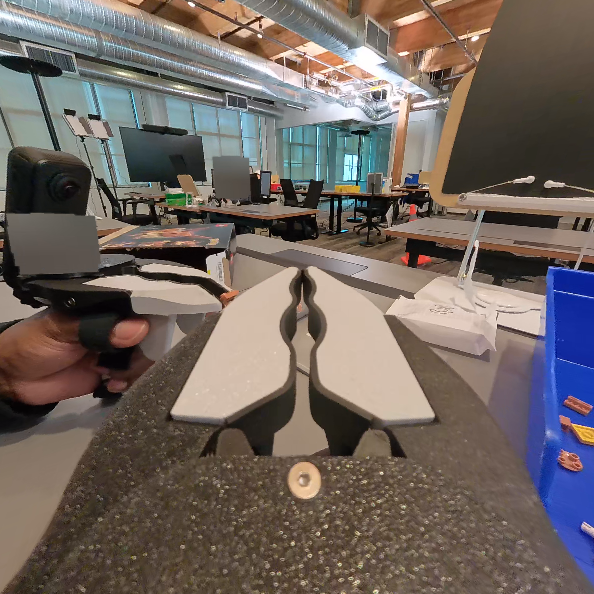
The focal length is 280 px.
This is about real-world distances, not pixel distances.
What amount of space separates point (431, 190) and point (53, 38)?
565.1cm

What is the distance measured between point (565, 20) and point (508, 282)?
9.013 ft

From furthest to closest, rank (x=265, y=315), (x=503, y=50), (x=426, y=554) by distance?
1. (x=503, y=50)
2. (x=265, y=315)
3. (x=426, y=554)

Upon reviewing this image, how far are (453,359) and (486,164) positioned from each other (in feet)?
1.134

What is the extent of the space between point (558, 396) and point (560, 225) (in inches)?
215.99

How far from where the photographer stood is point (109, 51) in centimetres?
402.8

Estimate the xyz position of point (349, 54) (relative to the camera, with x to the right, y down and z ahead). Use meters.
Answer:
(0.731, -3.374, 3.735)

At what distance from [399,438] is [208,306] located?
156mm

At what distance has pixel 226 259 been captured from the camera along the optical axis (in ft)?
1.632

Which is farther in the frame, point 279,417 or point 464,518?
point 279,417

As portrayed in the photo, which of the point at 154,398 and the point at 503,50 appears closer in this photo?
the point at 154,398

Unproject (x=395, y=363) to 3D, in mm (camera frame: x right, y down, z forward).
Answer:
(28, 19, 78)

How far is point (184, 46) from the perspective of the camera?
4.111 metres

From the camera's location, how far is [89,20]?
132.15 inches

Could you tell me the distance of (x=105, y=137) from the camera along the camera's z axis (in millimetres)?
4119

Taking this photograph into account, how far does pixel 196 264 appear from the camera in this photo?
1.816ft

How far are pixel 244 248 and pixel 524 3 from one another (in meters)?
0.714

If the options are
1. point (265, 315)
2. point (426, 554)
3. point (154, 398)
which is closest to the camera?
point (426, 554)

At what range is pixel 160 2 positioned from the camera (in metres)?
3.909

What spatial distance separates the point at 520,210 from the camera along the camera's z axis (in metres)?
0.416

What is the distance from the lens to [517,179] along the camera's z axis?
415 mm

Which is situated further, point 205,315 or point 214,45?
point 214,45

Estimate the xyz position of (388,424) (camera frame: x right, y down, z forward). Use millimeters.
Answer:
(21, 29, 63)
